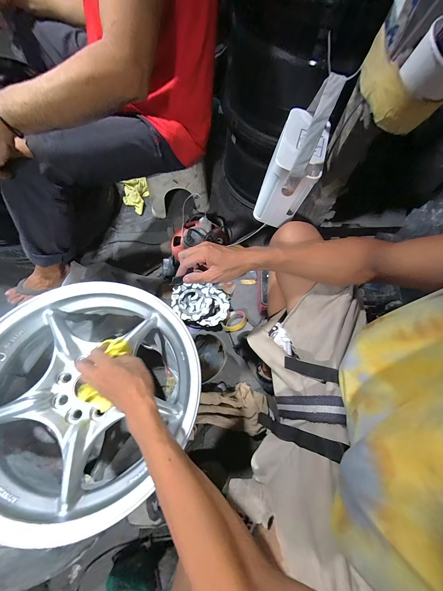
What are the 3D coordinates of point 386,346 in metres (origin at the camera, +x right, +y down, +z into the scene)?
(0.218, 0.068, 0.291)

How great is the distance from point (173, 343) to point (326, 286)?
34.9cm

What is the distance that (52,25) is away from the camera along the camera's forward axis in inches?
22.84

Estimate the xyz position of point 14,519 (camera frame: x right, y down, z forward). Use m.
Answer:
(-0.295, 0.319, 0.313)

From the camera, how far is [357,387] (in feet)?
1.040

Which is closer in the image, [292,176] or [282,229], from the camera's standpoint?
[292,176]

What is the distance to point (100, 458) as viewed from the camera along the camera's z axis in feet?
1.726

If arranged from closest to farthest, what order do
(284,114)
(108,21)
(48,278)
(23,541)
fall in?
(23,541) < (108,21) < (284,114) < (48,278)

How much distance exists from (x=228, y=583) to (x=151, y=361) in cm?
57.4

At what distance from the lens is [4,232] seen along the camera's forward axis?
0.674m

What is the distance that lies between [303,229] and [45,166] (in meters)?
0.570

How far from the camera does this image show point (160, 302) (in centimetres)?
48.3

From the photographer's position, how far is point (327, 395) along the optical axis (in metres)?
0.356

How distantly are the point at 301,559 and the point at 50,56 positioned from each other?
4.089 feet

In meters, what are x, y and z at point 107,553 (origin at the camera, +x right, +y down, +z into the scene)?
(-0.296, 0.669, 0.570)

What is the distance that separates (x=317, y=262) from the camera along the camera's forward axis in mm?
394

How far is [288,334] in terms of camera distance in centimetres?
49.4

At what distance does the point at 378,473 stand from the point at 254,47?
2.922 ft

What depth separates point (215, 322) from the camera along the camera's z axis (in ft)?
2.458

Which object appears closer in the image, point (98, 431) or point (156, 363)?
point (98, 431)

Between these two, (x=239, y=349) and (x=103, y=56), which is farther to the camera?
(x=239, y=349)

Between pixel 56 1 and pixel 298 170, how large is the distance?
0.738 m

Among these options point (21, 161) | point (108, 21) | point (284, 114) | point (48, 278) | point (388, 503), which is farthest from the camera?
point (48, 278)
